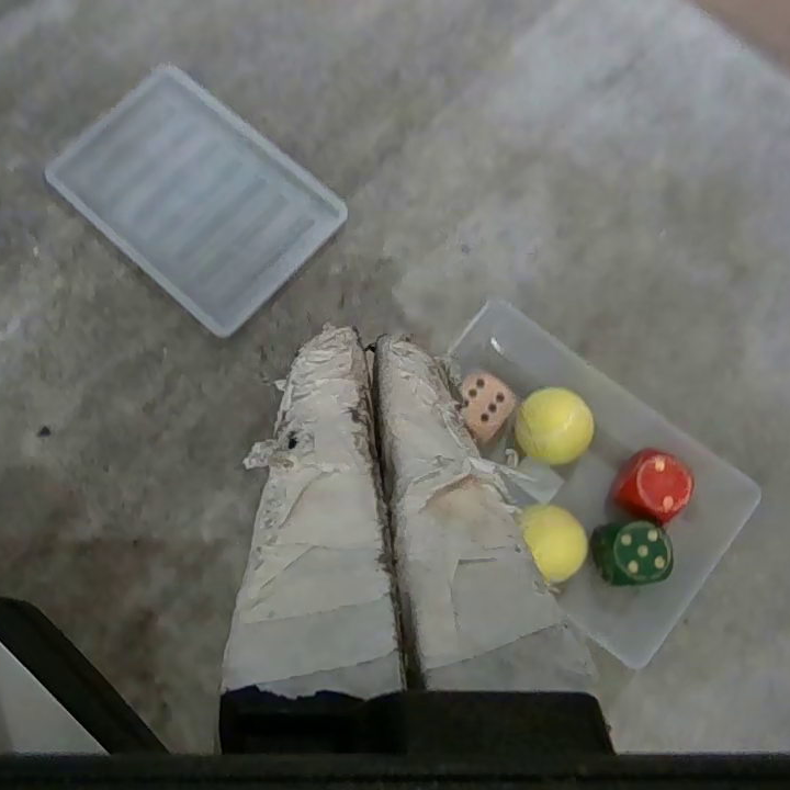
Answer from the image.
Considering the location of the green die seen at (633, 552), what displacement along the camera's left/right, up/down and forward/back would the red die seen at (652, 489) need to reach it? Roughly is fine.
left by 2 centimetres / down by 5 centimetres / back by 1 centimetre
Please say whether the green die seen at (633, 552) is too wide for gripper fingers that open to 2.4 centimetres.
yep
